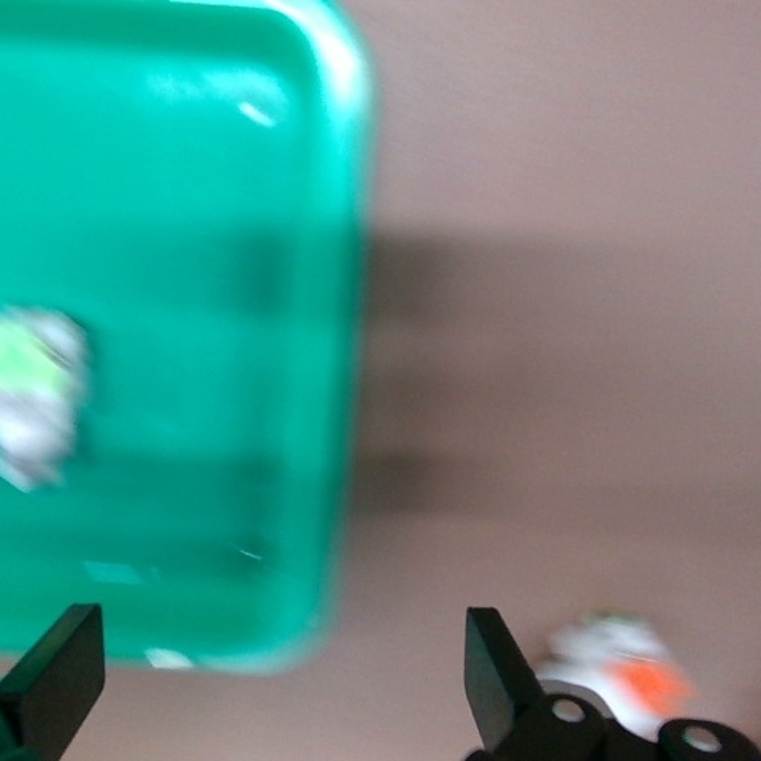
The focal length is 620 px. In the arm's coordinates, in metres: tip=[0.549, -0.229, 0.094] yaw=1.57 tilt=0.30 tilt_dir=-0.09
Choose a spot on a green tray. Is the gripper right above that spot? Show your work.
Green tray: pixel (287, 189)
Spot straight below the gripper: (302, 474)
Offset right in the picture: about -0.003 m
Offset up in the picture: about 0.103 m
Picture right, in the arm's axes = (cos(yaw), sin(yaw)) = (cos(1.57), sin(1.57)) = (0.001, 1.000)
Picture up, in the arm's axes = (-sin(yaw), cos(yaw)) = (-1.000, 0.001)
Move = offset right * picture right + offset up * picture up = -0.003 * (0.001, 1.000) + 0.103 * (-1.000, 0.001) = (-0.103, -0.003) m
Target = tip + move = (0.549, -0.229) + (-0.103, -0.003) = (0.446, -0.232) m
Distance to move = sqrt((-0.103)^2 + (-0.003)^2) = 0.103 m
Lined up (within 0.02 m)? 0.103 >= 0.02, so no
